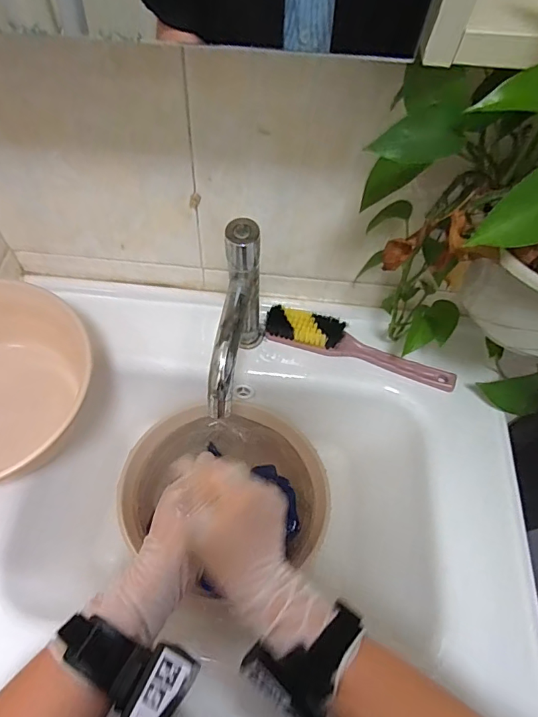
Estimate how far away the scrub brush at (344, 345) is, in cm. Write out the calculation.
Opposite edges: (265, 319), (455, 375)
Physical size across the view ≈ 23.1 cm
Apparent size = √((455 − 265)² + (375 − 319)²) = 198 px
Focal length ≈ 440 px
Distance from the camera = focal length × physical size / apparent size = 440 × 23.1 / 198 = 51.3 cm
